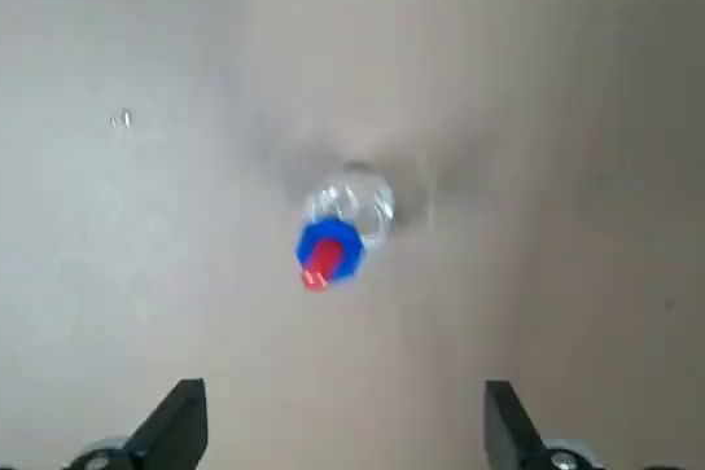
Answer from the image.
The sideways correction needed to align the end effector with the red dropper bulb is 18mm left.
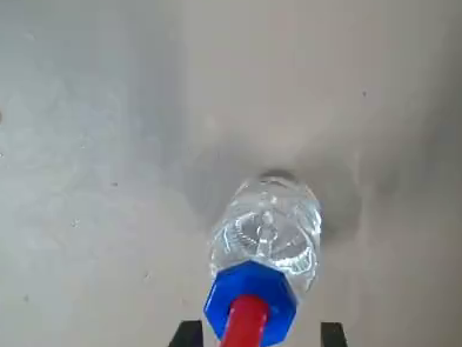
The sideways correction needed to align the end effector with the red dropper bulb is 6mm left.
